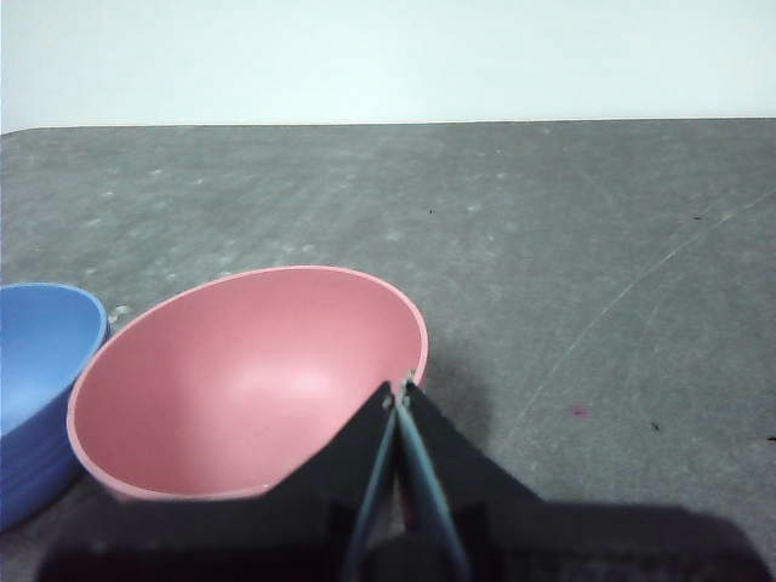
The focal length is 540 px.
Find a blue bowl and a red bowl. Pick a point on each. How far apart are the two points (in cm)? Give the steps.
Blue bowl: at (55, 324), depth ≈ 31.1 cm
Red bowl: at (230, 382), depth ≈ 28.7 cm
Offset across the image ≈ 11.0 cm
Depth offset = 31.1 - 28.7 = 2.4 cm
Total distance = sqrt(offset across the image^2 + depth offset^2) = sqrt(11.0^2 + 2.4^2) = 11.3 cm
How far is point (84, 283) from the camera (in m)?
0.455
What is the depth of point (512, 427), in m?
0.285
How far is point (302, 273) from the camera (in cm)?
29.0
